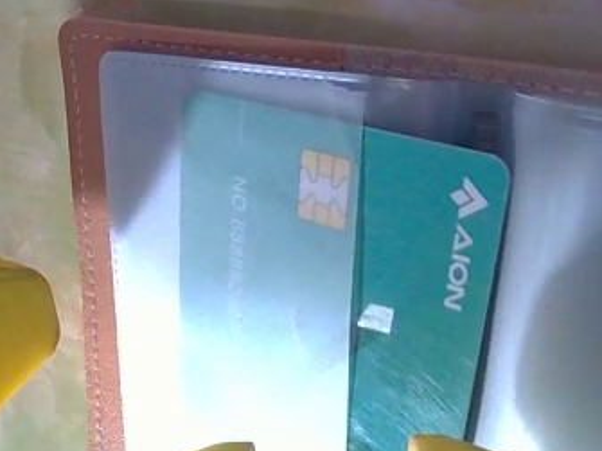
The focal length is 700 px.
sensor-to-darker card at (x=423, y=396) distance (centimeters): 10.5
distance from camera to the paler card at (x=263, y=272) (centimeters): 11.6
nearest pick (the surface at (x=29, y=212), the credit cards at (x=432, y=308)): credit cards at (x=432, y=308)
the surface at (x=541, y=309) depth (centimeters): 9.3
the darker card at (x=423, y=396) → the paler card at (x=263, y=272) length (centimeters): 3.2
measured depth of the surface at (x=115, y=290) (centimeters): 14.3
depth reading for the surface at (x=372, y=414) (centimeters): 11.1
